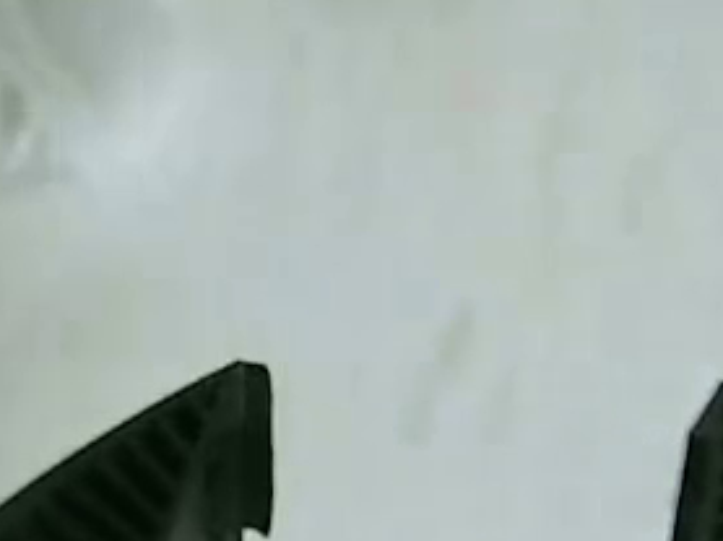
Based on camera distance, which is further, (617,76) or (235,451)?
(617,76)

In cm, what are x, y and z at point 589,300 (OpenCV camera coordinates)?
(3.9, 0.5, 20.2)

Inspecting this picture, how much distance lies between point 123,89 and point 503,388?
81 millimetres

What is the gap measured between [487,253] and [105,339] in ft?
0.215

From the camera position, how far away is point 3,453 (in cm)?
19.5

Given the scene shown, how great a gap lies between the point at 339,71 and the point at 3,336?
70 millimetres

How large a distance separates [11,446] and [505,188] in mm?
93

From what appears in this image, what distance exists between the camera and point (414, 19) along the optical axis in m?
0.190

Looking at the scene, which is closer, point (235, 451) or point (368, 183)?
point (235, 451)

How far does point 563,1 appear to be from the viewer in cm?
19.2

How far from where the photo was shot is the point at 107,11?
0.184 m

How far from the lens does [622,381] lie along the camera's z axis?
8.07 inches

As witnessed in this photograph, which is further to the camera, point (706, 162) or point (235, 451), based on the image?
point (706, 162)

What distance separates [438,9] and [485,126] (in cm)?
2.1

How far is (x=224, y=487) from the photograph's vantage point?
0.122 metres

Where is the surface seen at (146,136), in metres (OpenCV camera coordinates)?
(-0.035, -0.022, 0.188)

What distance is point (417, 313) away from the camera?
0.651 feet

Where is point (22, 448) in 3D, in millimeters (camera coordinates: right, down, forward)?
(-56, 30, 195)

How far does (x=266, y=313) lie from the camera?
19.6cm

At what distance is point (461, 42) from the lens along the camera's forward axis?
0.192 meters

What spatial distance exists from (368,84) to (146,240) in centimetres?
4.4
